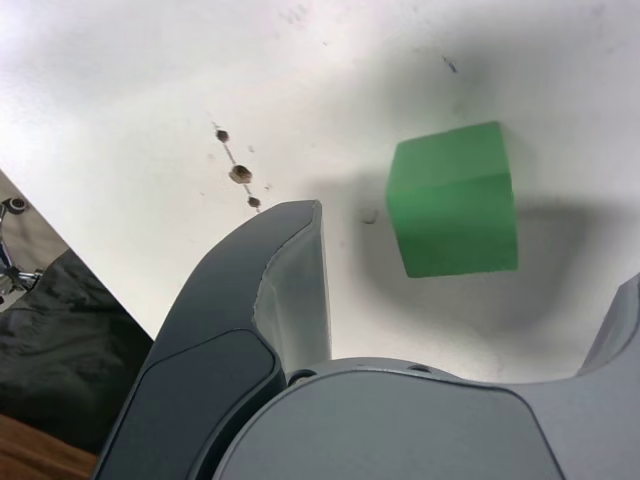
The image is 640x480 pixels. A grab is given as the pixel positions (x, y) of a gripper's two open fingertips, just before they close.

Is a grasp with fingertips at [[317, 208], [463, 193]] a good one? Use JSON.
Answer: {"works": false, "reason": "finger_hits_object"}

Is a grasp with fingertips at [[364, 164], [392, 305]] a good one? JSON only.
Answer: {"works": false, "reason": "slips"}

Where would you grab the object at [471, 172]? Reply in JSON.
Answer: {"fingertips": [[376, 201], [541, 171]]}

